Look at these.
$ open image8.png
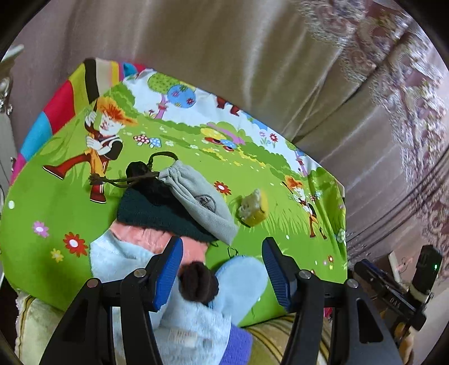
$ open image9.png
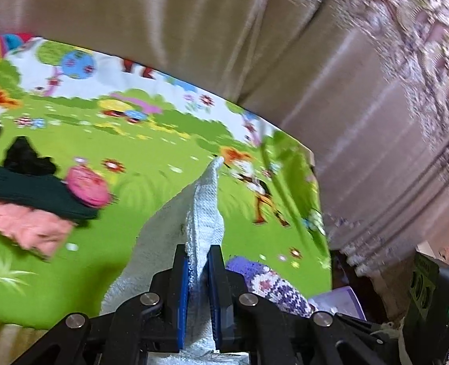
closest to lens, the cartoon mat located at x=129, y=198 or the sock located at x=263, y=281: sock
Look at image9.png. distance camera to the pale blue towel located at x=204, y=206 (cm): 12.2
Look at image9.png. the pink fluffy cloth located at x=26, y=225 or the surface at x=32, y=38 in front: pink fluffy cloth located at x=26, y=225
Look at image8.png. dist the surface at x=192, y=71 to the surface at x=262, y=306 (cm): 62.4
